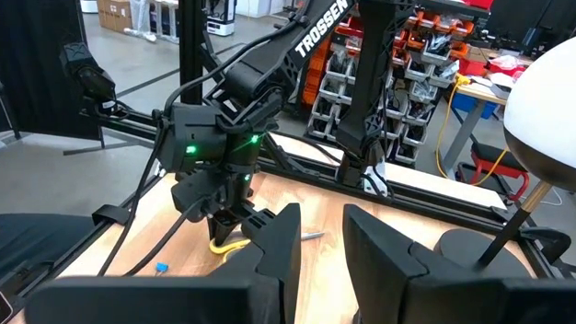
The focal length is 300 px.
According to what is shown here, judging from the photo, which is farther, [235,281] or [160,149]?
[160,149]

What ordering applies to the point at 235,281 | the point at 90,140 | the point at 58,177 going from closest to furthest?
1. the point at 235,281
2. the point at 58,177
3. the point at 90,140

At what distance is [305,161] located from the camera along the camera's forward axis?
0.66m

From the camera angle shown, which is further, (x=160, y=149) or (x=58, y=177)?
(x=58, y=177)

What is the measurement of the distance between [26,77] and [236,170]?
2111 mm

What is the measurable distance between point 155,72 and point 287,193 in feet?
10.63

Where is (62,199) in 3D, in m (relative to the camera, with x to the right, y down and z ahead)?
(-1.190, 0.196, 1.551)

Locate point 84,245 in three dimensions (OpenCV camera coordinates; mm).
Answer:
(-291, 119, 420)

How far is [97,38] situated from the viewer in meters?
3.93

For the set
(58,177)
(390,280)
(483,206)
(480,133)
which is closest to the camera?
(390,280)

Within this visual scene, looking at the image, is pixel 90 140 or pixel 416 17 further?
pixel 90 140

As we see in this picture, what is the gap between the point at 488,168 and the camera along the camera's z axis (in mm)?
2063

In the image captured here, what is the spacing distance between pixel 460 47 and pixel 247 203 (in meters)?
2.00

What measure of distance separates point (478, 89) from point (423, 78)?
1.363 ft

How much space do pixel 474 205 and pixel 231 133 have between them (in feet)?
1.87

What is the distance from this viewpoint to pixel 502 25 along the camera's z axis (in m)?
3.33

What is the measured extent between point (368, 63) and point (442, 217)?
0.35m

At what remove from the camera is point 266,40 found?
1.154ft

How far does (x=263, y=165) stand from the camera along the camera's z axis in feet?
2.09

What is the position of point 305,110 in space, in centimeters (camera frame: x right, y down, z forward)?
(16.2, -45.7, 264.4)

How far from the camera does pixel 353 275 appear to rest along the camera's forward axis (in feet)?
0.30

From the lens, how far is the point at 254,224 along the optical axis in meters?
0.38

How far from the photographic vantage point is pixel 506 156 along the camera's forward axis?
2064 millimetres
